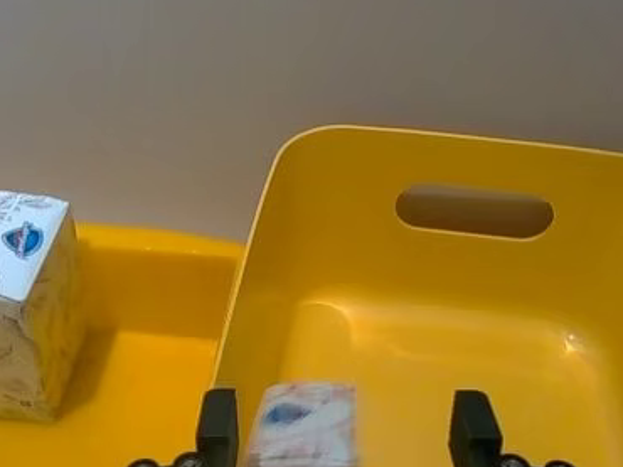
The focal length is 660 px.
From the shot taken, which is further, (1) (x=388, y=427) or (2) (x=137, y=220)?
(2) (x=137, y=220)

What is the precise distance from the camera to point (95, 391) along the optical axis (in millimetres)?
339

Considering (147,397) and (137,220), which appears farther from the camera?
(137,220)

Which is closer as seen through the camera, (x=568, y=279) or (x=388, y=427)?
(x=388, y=427)

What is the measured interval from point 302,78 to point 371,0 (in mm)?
50

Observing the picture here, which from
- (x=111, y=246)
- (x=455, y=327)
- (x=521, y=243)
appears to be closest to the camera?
(x=111, y=246)

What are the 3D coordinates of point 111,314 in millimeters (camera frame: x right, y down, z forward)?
(-108, 44, 356)

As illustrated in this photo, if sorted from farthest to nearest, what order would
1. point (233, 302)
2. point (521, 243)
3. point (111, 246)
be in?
point (521, 243), point (111, 246), point (233, 302)

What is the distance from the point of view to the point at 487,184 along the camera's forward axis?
1.095 feet

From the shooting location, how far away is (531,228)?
0.359 meters

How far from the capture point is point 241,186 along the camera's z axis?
1.223 feet

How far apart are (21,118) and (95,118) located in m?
0.043

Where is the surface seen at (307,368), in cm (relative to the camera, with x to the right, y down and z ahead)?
(-0.2, 7.5, 36.3)

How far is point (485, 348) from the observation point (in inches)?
14.76

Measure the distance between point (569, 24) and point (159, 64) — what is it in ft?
0.613

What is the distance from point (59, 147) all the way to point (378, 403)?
0.225 metres

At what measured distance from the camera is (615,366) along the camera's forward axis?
0.356m

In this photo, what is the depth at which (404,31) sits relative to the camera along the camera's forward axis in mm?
297

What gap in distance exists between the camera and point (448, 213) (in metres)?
0.360

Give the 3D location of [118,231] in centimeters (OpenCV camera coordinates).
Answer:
(-9.6, -0.1, 33.0)

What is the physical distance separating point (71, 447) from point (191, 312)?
0.089 metres

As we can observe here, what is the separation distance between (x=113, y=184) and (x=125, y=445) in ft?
0.492

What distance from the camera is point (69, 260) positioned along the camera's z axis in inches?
12.20
